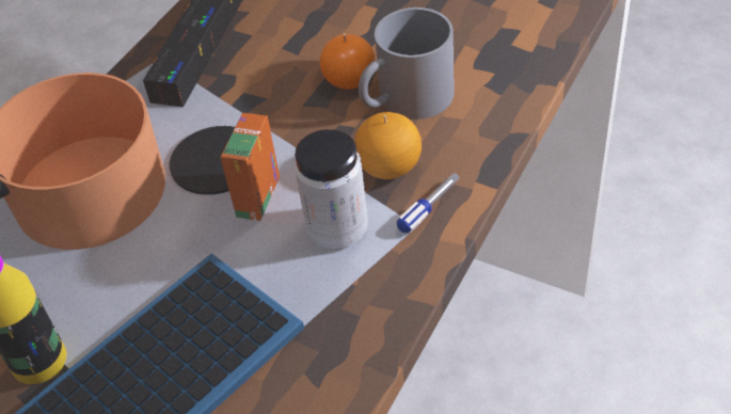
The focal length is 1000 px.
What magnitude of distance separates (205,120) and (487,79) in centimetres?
32.7

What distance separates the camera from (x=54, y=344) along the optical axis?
0.907m

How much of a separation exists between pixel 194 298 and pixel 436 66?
356mm

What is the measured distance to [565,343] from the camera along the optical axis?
5.457 ft

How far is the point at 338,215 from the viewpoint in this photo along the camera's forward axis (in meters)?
0.952

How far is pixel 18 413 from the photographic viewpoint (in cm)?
88.0

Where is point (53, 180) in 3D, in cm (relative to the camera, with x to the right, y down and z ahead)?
(-34.1, -2.9, 108.6)

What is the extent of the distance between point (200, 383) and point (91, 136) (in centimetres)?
37.6

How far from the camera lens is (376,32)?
3.535 feet

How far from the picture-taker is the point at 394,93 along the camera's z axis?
3.589ft

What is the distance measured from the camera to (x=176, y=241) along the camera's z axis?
1019mm

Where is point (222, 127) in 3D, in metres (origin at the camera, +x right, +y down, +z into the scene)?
(-0.161, -0.090, 1.121)

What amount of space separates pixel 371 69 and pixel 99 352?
40.3 cm

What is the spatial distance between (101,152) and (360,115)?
29.2cm

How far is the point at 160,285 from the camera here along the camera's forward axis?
98.2 centimetres

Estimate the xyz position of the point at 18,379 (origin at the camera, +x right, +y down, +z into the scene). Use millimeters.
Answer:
(-320, 159, 916)

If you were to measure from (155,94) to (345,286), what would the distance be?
14.07 inches

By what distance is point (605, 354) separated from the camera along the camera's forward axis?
1.643 m
